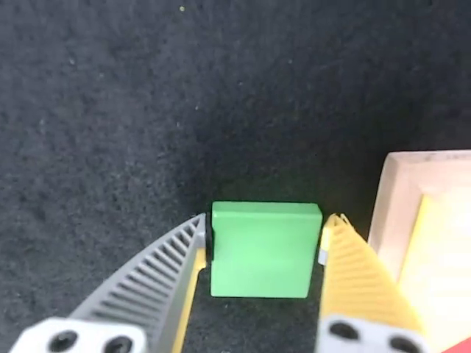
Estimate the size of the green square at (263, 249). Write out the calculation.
True size ≈ 3.3 cm
Endpoints: (214, 248), (315, 251)
Size in pixels = √((315 − 214)² + (251 − 248)²) = 101 px
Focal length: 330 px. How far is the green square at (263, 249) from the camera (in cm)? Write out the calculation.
Depth = focal length × true size / size in pixels = 330 × 3.3 / 101 = 10.8 cm
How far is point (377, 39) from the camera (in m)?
0.083
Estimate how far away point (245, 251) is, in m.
0.109
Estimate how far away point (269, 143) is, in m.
0.096
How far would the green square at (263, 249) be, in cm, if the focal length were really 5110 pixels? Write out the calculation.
Depth = focal length × true size / size in pixels = 5110 × 3.3 / 101 = 167.0 cm
